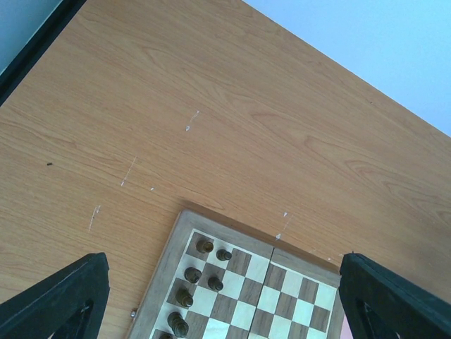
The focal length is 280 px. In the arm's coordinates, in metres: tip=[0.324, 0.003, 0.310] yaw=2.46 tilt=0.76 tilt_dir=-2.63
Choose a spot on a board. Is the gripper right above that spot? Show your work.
Board: at (271, 300)
Spot straight below the gripper: (150, 251)
Error right in the image ≈ 0.165 m
Error up in the image ≈ -0.066 m
Image right, in the arm's axes = (cos(yaw), sin(yaw)) = (cos(2.46), sin(2.46)) = (-0.777, 0.630)
Image up, in the arm's axes = (-sin(yaw), cos(yaw)) = (-0.630, -0.777)
Move = error right × image right + error up × image up = 0.165 × (-0.777, 0.630) + (-0.066) × (-0.630, -0.777) = (-0.087, 0.155) m
Goal = tip + move = (0.324, 0.003) + (-0.087, 0.155) = (0.237, 0.158) m
Distance to move = √((-0.087)² + 0.155²) = 0.178 m
Lined up (within 0.02 m)? 0.178 ≥ 0.02, so no
